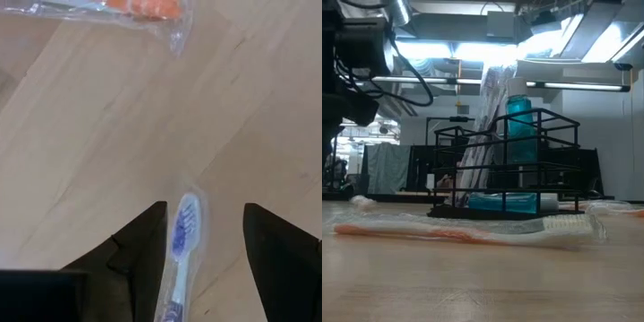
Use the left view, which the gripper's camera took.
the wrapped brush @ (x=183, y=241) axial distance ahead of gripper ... 4.0 cm
